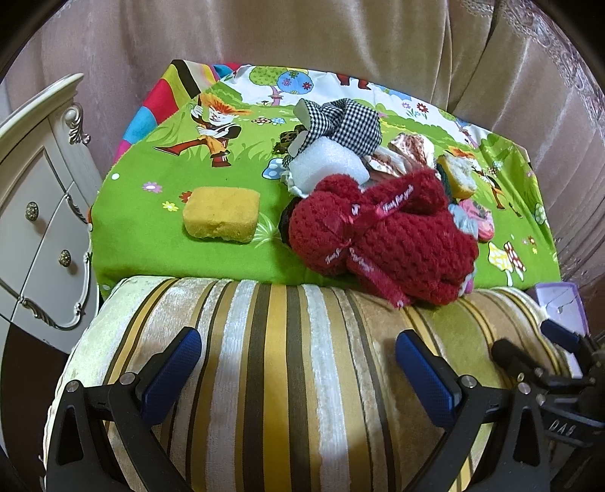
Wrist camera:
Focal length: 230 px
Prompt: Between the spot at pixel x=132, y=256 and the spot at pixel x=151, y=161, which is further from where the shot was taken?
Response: the spot at pixel x=151, y=161

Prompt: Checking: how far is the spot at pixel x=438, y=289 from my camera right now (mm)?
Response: 126 millimeters

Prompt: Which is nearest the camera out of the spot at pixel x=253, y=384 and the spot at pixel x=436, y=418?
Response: the spot at pixel x=436, y=418

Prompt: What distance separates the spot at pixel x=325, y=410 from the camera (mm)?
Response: 85 millimeters

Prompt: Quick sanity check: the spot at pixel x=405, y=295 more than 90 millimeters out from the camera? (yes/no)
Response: yes

